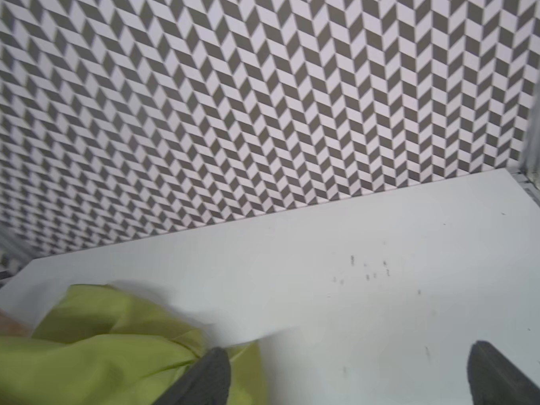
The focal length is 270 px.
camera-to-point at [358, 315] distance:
0.33m
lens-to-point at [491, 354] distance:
0.07m
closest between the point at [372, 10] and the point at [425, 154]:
the point at [372, 10]
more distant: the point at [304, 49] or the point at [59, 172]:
the point at [59, 172]
